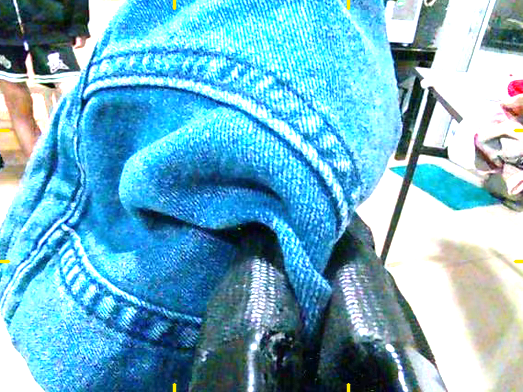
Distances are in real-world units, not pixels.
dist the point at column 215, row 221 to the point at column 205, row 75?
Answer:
Approximately 3.2 cm.
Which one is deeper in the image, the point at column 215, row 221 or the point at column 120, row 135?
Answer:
The point at column 120, row 135 is farther.
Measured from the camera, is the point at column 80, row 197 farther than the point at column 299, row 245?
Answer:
Yep.
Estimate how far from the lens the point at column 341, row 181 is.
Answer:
7.0 cm, roughly.
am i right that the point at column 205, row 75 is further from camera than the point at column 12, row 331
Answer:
Nope.
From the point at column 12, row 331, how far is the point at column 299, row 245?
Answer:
They're about 10.7 cm apart.
